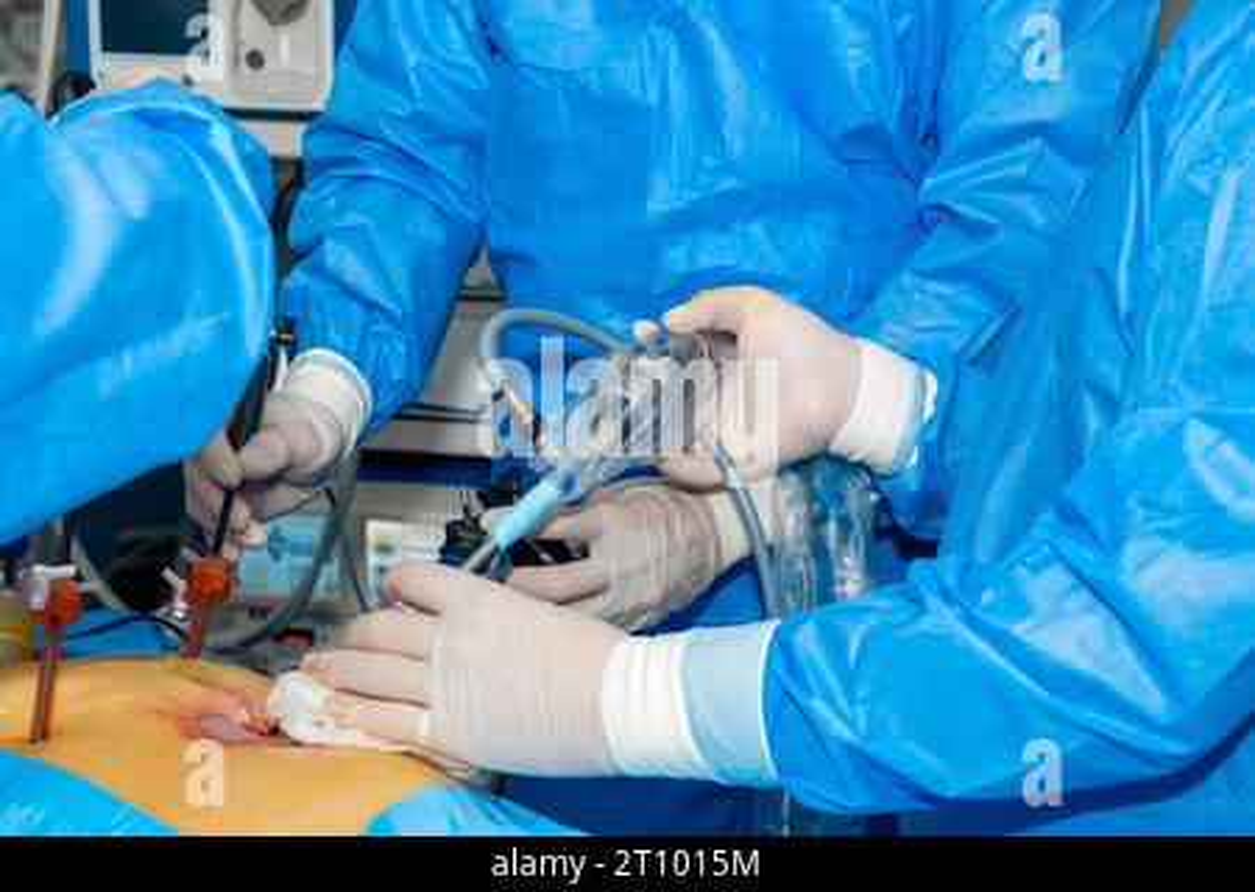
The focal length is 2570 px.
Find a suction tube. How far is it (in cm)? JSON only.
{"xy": [556, 491], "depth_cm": 154.1}
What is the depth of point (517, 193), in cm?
189.8
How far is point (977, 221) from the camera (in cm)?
175.8
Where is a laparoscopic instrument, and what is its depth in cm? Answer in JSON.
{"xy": [213, 564], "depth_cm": 160.6}
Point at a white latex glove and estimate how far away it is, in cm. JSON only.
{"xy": [475, 675], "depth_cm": 144.8}
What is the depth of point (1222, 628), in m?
1.307
